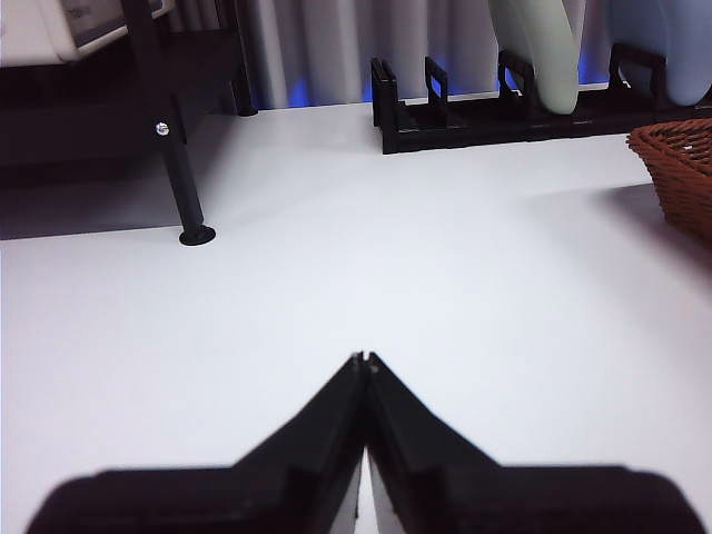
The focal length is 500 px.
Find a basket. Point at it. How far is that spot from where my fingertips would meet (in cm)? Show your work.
Where the fingertips would meet: at (364, 369), depth ≈ 13.3 cm
Basket: at (685, 203), depth ≈ 36.1 cm
Ahead = object depth - fingertip depth = 36.1 - 13.3 = 22.8 cm
Right of the fingertips ≈ 22.9 cm
Down from the fingertips ≈ -7.3 cm
Distance = √(ahead² + right² + down²) = √(22.8² + 22.9² + (-7.3)²) = 33.1 cm
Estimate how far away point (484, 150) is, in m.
0.557
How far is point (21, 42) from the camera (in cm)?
33.5
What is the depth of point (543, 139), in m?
0.573
